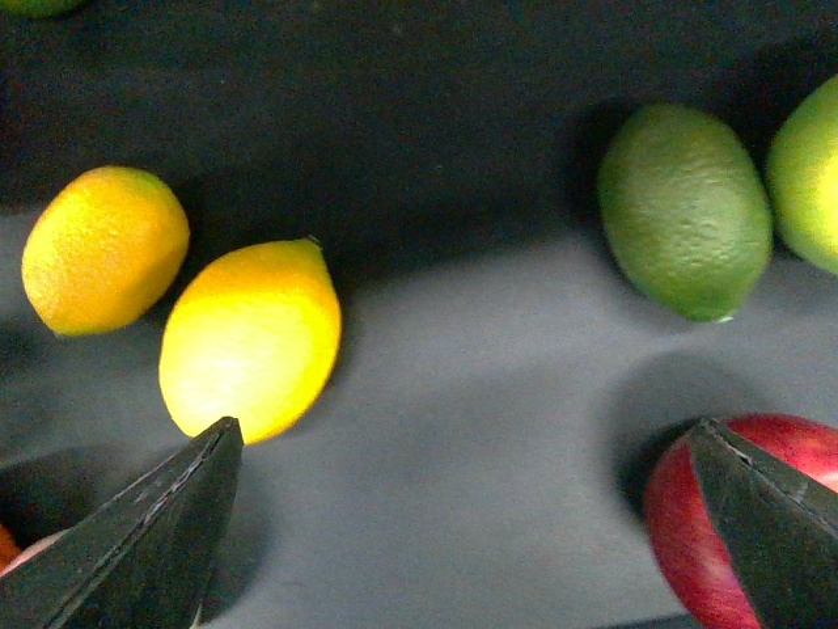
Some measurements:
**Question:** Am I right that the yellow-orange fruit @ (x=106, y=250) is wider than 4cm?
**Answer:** yes

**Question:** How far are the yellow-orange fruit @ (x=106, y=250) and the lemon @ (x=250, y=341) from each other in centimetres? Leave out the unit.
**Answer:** 7.4

